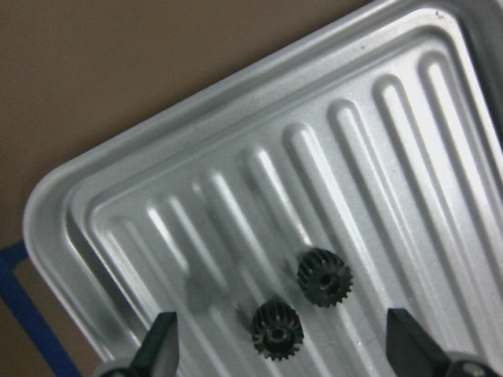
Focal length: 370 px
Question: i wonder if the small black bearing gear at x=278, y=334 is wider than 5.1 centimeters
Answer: nope

